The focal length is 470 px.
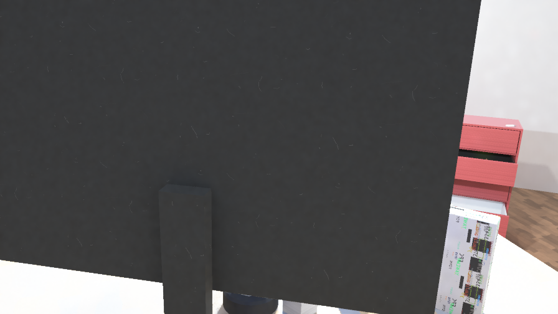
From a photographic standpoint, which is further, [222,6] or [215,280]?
[215,280]

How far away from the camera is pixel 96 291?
2.704ft

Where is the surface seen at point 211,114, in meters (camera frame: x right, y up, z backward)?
(-0.076, 0.047, -0.524)

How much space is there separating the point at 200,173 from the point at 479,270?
48.9 cm

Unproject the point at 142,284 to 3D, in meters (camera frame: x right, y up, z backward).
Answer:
(-0.248, -0.233, -0.849)

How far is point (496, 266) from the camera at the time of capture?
95.1 cm

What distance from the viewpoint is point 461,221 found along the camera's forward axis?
747 millimetres

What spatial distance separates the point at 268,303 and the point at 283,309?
0.128 ft

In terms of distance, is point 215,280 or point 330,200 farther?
point 215,280

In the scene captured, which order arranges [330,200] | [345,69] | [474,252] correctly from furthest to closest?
[474,252] → [330,200] → [345,69]

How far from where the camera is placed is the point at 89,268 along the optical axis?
0.618 metres

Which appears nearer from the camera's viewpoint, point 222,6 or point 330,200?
point 222,6

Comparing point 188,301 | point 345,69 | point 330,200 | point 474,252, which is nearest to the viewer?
point 345,69

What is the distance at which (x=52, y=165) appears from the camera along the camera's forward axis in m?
0.583

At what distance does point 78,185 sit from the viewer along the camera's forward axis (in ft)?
1.917

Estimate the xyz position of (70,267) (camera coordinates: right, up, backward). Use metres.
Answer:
(-0.279, -0.148, -0.623)

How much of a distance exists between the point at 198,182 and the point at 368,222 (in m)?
0.203

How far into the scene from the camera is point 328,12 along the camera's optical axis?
469 millimetres

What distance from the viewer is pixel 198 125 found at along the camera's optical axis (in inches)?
20.88

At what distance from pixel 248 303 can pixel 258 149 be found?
0.331 meters

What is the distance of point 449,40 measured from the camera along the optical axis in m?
0.455

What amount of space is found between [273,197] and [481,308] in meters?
0.452

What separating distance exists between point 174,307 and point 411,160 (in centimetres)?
33.6
